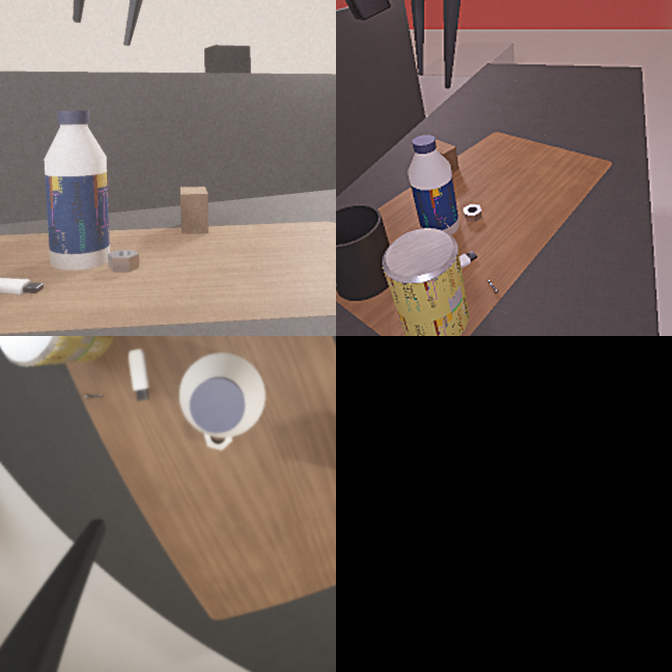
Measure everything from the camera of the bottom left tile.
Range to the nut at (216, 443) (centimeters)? 29.5 cm
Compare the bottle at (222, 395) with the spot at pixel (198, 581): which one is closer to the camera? The bottle at (222, 395)
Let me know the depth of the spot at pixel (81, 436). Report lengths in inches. 13.4 in
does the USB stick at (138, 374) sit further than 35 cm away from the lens Nope
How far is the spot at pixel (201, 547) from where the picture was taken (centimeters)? 37.3 cm
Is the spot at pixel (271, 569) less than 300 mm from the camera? Nope
